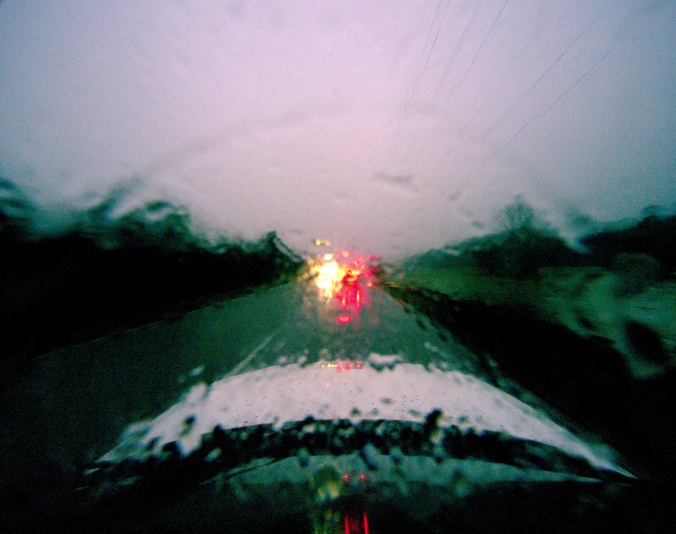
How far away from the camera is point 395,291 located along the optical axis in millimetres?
14729

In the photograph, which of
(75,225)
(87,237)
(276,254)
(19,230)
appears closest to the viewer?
(19,230)

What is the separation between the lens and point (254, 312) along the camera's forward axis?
340 inches

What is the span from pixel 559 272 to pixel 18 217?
52.9ft

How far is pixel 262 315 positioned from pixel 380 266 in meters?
37.0

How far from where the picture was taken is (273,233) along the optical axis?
122ft

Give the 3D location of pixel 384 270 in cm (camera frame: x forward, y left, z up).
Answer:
(4408, -719, -90)

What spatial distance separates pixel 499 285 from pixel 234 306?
30.2ft

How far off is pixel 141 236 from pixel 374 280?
17276 mm

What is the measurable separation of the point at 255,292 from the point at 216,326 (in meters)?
9.48

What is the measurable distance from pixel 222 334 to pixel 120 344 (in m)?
1.94

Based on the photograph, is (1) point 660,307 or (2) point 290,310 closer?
(2) point 290,310

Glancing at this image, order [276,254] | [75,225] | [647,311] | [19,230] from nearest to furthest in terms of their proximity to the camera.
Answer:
[19,230] < [75,225] < [647,311] < [276,254]

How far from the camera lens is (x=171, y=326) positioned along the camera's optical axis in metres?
6.88

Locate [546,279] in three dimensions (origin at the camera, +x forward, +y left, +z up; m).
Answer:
(4.57, -3.67, -0.25)

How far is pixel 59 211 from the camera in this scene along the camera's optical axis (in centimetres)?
922

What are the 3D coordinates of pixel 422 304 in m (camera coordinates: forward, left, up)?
(9.29, -2.94, -1.42)

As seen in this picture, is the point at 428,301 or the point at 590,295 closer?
the point at 590,295

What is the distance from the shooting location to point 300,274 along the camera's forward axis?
1501 inches

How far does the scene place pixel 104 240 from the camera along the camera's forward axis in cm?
1132

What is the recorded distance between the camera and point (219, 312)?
8836 mm

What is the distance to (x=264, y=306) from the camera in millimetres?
10144

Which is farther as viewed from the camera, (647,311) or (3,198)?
(647,311)
